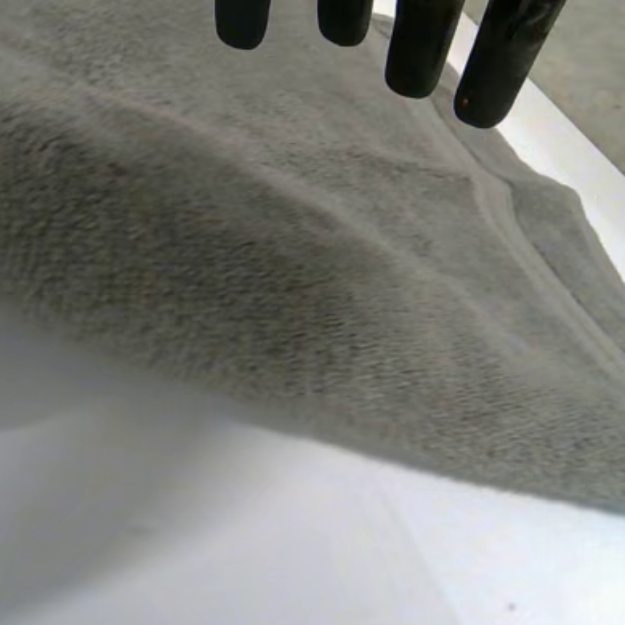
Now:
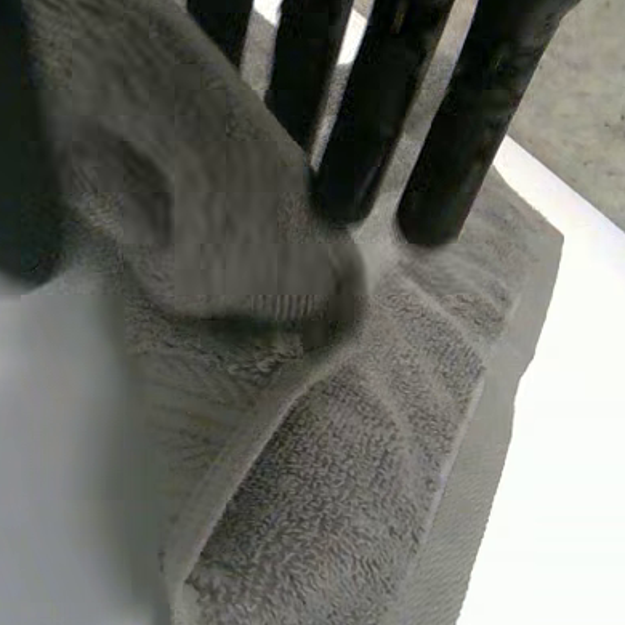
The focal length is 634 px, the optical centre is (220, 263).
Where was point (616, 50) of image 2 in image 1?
out of view
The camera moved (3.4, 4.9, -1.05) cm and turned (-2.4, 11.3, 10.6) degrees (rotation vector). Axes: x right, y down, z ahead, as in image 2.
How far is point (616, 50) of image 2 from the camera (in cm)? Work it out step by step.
Match in image 1: out of view, so can't triangulate
Estimated depth ≈ 56.6 cm
